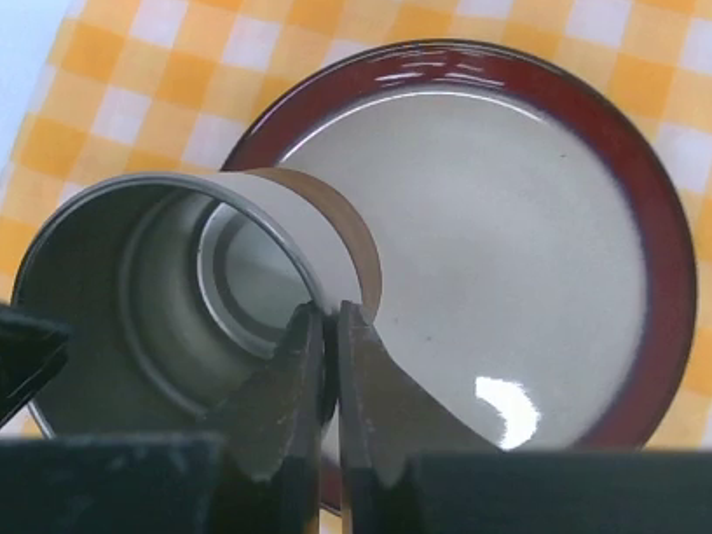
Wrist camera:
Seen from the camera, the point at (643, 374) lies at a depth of 10.6 inches.
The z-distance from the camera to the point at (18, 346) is 5.4 inches.
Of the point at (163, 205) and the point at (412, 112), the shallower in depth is the point at (163, 205).
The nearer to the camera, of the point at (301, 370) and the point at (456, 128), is the point at (301, 370).
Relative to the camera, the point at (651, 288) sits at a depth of 10.8 inches.
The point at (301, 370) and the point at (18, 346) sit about 2.7 inches from each other.
